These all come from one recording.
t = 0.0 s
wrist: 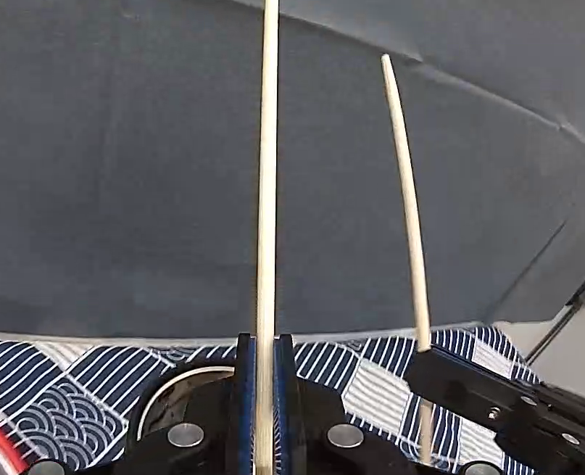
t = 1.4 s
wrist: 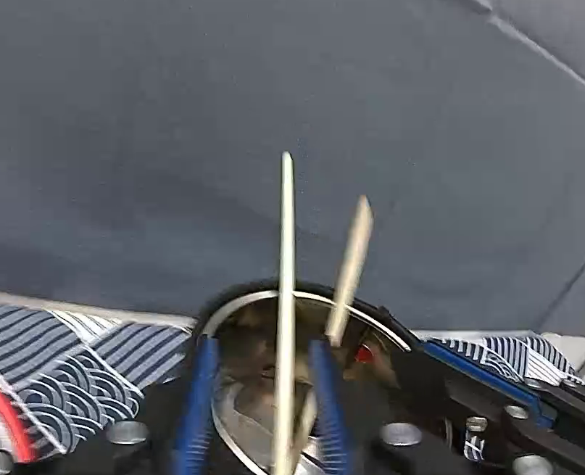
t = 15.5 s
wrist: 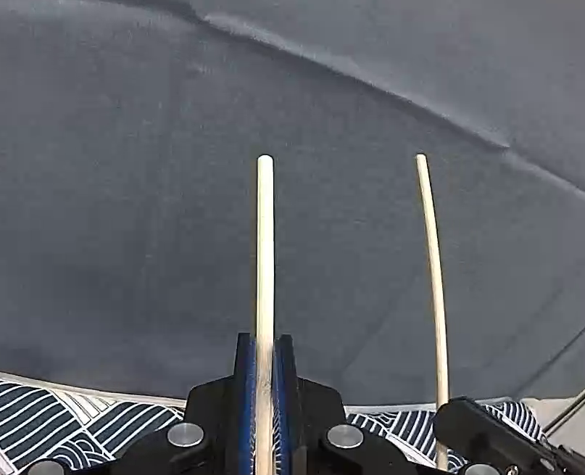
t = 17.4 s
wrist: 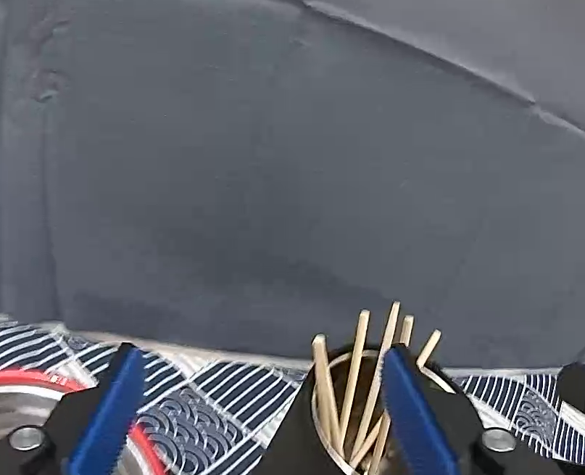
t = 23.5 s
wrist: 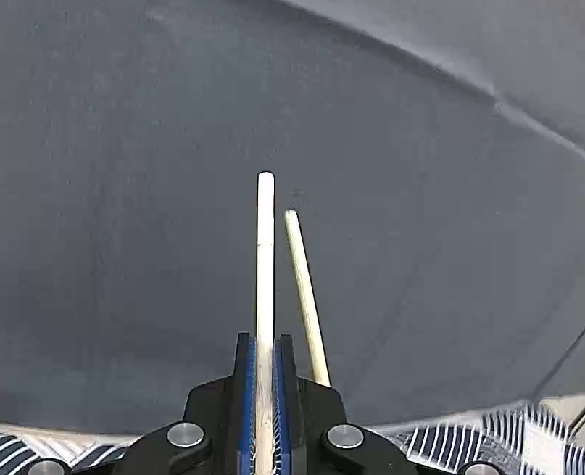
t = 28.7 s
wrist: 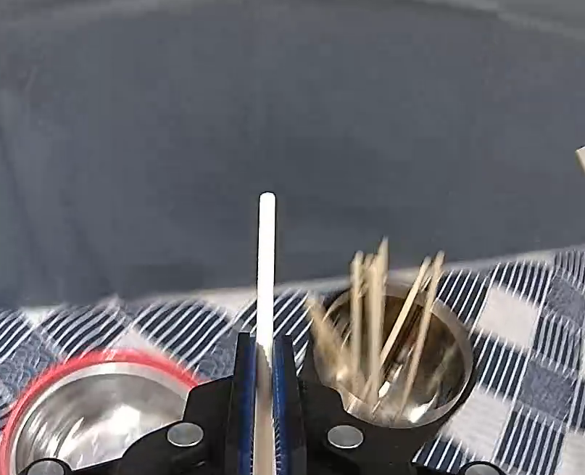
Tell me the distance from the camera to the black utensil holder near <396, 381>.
about 11.7 inches
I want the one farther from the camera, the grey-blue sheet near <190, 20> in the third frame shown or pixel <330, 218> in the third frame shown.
pixel <330, 218> in the third frame shown
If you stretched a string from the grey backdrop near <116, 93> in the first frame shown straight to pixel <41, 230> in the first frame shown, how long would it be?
about 4.8 inches
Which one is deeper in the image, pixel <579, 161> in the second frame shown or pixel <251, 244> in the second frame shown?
pixel <579, 161> in the second frame shown
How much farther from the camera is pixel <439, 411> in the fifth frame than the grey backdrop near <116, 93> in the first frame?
7.5 inches
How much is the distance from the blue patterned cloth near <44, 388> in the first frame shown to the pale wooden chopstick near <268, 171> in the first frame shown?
about 12.3 inches
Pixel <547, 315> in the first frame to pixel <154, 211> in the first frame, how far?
about 28.5 inches
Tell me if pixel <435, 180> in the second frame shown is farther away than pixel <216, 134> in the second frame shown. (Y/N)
Y
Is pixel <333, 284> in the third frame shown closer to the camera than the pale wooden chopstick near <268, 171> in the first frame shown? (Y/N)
N
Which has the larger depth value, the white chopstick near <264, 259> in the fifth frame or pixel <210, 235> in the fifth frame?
pixel <210, 235> in the fifth frame
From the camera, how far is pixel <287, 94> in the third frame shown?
about 8.6 inches
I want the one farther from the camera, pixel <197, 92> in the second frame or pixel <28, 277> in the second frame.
pixel <28, 277> in the second frame
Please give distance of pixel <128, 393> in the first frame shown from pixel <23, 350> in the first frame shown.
about 4.1 inches
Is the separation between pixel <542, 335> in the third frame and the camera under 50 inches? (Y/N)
Y
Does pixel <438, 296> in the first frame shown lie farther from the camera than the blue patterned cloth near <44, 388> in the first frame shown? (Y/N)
Y
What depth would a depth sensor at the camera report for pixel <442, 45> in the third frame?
about 8.6 inches
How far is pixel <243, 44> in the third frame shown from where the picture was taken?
about 7.7 inches
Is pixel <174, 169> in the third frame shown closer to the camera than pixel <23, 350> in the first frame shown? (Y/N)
Y
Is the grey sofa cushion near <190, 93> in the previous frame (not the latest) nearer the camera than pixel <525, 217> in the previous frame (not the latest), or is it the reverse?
the grey sofa cushion near <190, 93> in the previous frame (not the latest)
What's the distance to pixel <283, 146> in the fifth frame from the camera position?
about 8.6 inches
